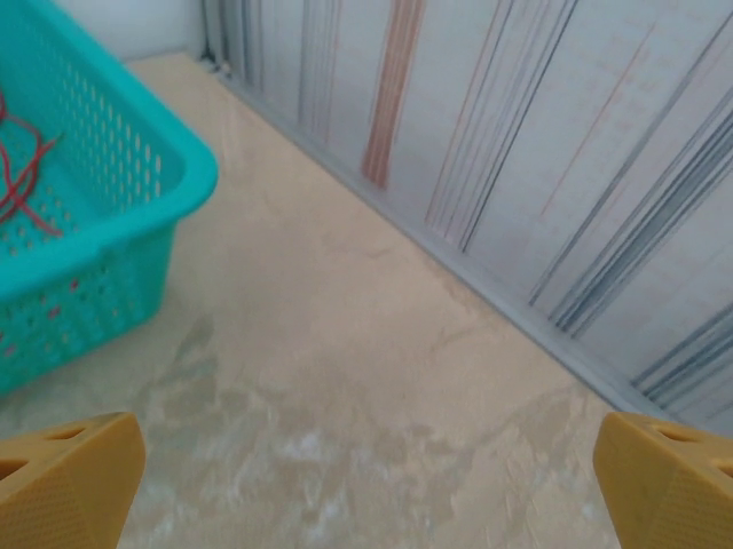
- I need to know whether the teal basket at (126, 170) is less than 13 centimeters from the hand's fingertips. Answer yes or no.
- no
